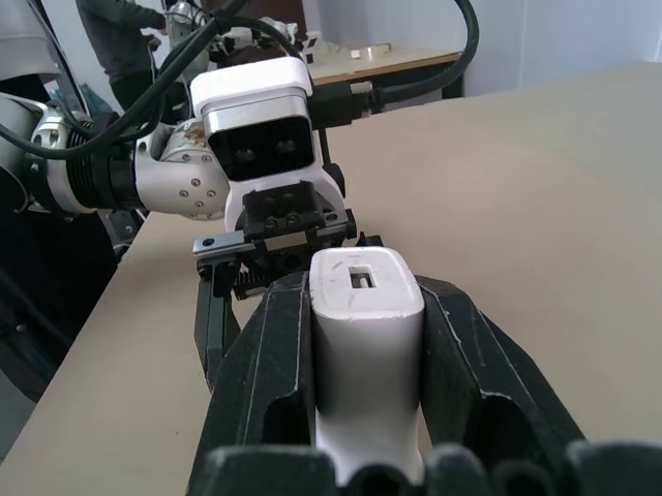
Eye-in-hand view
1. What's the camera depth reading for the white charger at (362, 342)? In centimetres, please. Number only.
7.4
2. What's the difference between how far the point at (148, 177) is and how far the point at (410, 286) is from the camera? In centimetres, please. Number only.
18.6
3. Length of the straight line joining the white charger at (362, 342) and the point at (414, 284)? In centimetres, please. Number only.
1.7
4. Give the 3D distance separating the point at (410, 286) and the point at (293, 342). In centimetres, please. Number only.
2.8
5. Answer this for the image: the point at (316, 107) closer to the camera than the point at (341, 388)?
No.
